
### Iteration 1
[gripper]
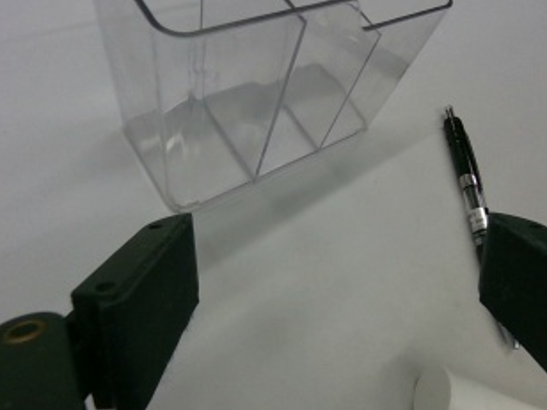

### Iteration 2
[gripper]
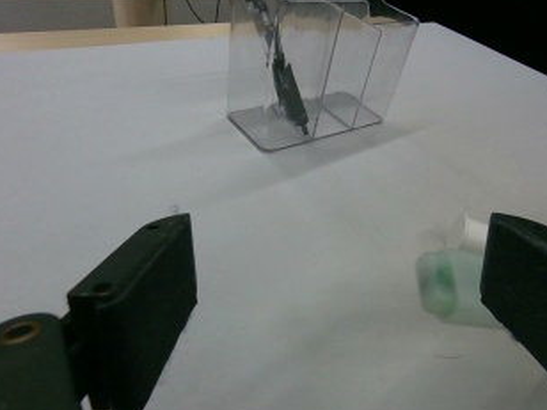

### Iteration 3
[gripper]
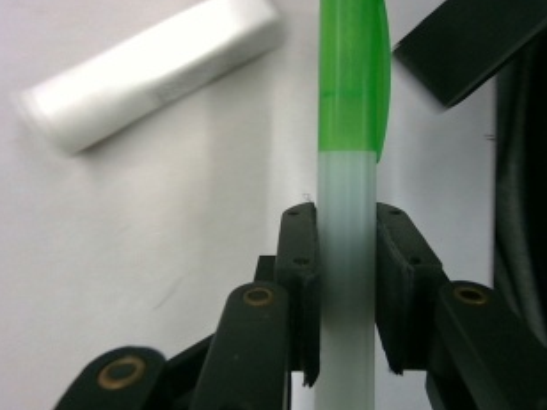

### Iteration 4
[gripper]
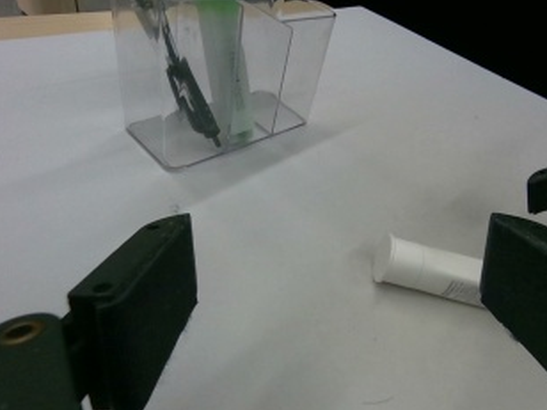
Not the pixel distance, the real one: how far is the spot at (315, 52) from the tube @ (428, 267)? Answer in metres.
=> 0.162 meters
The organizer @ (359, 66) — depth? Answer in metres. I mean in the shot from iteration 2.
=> 0.266 meters
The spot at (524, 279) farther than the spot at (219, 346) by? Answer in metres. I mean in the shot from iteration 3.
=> 0.155 meters
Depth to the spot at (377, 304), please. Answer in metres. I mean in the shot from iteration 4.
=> 0.195 meters
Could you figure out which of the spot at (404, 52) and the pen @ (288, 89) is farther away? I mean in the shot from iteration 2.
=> the spot at (404, 52)
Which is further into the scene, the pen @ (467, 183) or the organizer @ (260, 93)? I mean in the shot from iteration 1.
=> the pen
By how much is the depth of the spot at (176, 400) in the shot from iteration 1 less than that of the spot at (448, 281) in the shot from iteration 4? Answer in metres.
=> 0.042 meters
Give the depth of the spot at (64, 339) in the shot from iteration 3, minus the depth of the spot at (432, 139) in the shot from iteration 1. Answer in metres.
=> -0.096 meters
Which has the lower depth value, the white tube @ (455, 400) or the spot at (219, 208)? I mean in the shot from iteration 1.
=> the white tube @ (455, 400)
